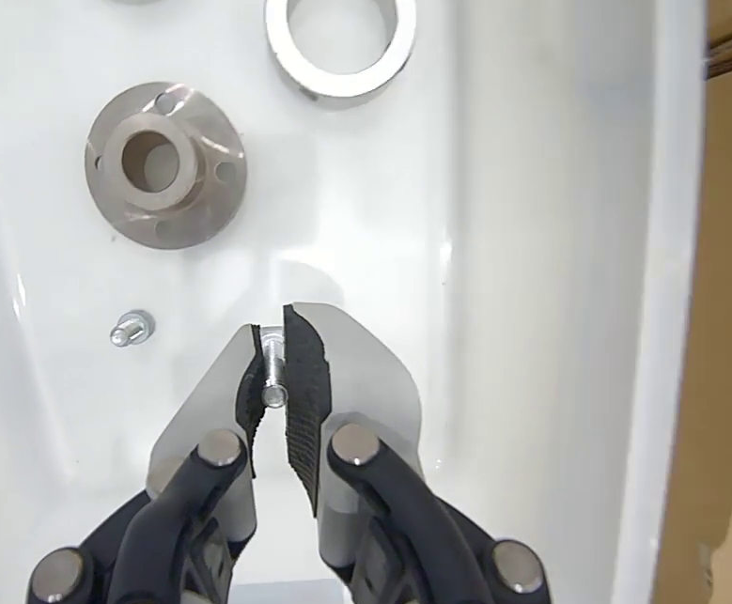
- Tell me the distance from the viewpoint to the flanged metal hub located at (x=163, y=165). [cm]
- Its depth is about 14.3cm.
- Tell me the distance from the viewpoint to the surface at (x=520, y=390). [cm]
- Its depth is about 19.7cm.
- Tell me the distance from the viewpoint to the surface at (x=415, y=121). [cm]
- Its depth is about 17.1cm.
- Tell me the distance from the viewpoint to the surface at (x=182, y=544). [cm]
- Its depth is about 6.5cm.
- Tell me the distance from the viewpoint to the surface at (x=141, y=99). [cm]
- Its depth is about 14.7cm.
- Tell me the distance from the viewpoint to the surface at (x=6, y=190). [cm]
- Its depth is about 15.2cm.
